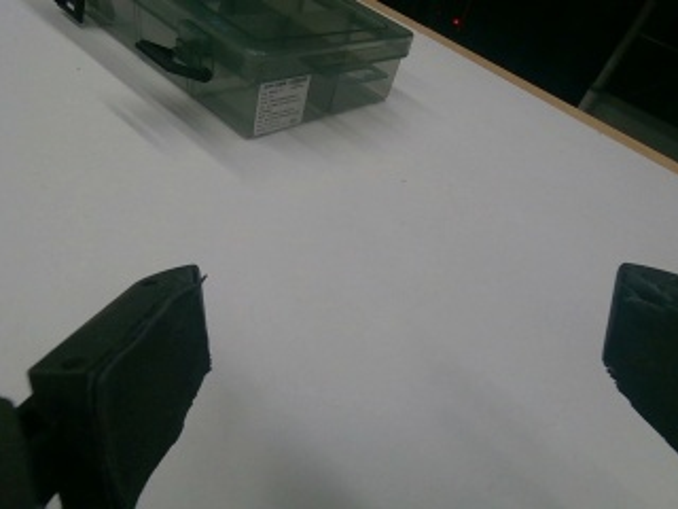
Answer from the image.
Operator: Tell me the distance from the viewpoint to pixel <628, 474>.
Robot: 0.153m
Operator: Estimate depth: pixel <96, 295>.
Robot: 0.154m
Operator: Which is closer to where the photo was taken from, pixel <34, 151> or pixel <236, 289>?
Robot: Pixel <236, 289>
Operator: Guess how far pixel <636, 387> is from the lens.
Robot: 0.080m
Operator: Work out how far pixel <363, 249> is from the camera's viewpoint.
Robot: 0.203m
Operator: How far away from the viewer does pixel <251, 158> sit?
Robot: 0.232m
